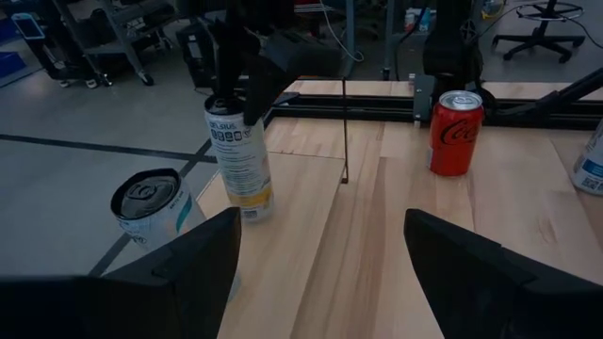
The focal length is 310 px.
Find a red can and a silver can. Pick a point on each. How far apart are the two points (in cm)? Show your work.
Red can: pixel (457, 117), depth ~ 41.0 cm
Silver can: pixel (587, 175), depth ~ 41.2 cm
Gap in the image plane ~ 19.6 cm
Depth gap = 41.2 - 41.0 = 0.2 cm
Distance = sqrt(gap in the image plane**2 + depth gap**2) = sqrt(19.6**2 + 0.2**2) = 19.6 cm
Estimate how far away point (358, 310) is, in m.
0.343
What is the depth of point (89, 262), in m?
1.566
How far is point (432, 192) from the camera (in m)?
0.463
